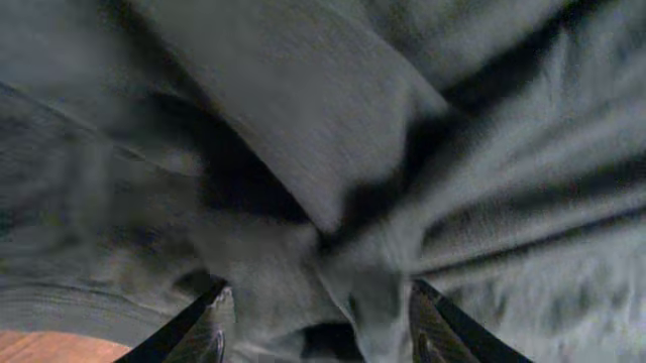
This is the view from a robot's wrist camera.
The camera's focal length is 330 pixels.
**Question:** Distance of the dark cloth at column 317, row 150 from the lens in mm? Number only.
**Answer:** 89

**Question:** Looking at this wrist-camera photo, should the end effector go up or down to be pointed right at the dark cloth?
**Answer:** up

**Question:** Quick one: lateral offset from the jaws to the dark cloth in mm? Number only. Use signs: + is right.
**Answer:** -1

